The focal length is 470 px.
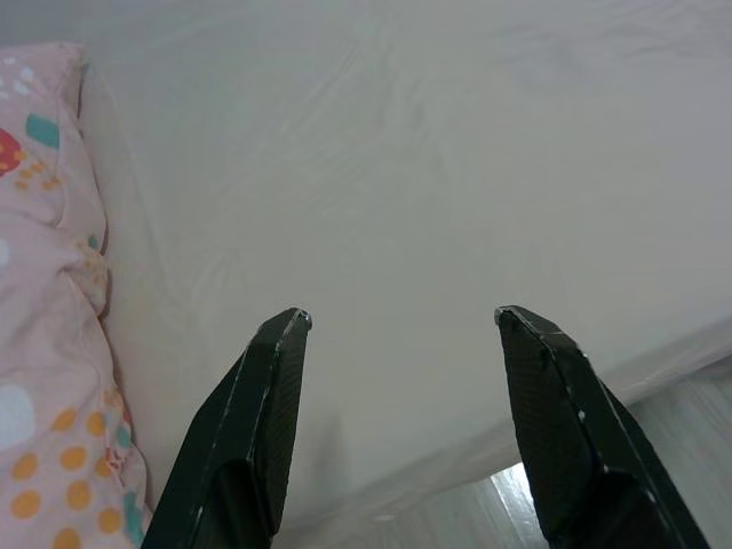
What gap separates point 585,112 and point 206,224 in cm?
35.2

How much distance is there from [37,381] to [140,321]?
112 mm

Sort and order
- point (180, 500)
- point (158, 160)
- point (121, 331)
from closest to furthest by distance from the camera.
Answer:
point (180, 500), point (121, 331), point (158, 160)

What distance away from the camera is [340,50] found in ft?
1.64

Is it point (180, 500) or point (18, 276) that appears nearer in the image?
point (180, 500)

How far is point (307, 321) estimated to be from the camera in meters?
0.12

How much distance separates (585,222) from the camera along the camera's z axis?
1.196 ft

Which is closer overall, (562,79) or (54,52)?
(562,79)

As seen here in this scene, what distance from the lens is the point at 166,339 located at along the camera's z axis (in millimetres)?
388

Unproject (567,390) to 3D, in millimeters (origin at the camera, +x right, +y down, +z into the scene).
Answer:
(33, 19, 77)

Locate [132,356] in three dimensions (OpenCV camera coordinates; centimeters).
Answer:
(-19.6, 6.5, 38.7)

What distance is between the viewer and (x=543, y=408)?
86 mm

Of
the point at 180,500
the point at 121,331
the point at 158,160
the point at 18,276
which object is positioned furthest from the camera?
the point at 158,160

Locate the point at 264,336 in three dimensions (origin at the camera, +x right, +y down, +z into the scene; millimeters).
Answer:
(-20, 12, 92)

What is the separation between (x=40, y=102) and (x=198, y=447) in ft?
1.70

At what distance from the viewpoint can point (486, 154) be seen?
0.41 meters

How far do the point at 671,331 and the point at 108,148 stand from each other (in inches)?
21.50

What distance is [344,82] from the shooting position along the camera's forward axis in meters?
0.48

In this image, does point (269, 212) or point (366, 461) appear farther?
point (269, 212)

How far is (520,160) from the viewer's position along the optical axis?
1.306 feet

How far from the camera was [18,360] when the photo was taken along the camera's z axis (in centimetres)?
29.4

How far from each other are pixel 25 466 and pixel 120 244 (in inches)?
8.64

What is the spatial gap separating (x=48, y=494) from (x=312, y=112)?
0.37 m
